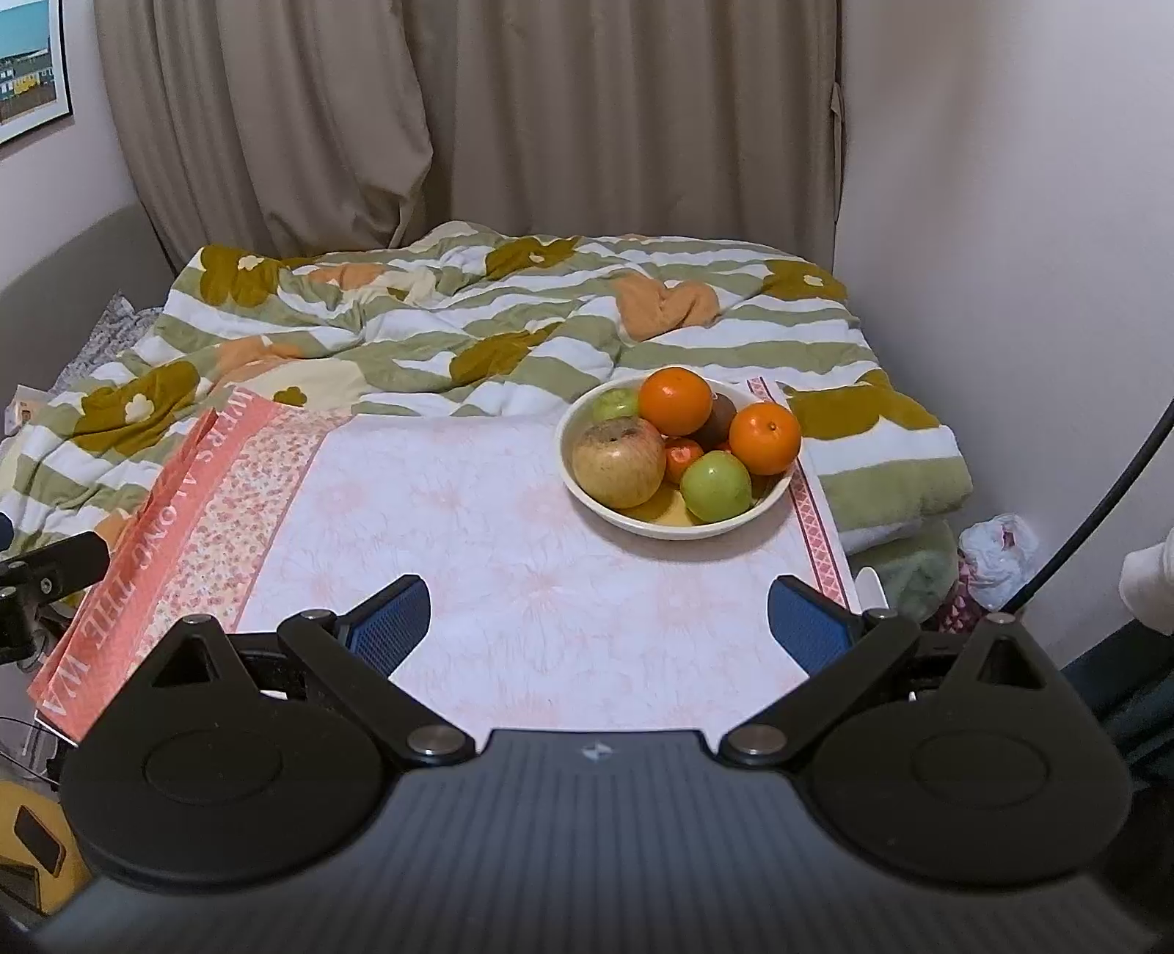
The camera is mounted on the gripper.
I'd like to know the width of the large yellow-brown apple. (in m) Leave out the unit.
0.070
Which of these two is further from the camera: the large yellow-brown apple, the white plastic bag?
white plastic bag
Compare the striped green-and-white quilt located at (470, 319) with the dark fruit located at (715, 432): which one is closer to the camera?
dark fruit
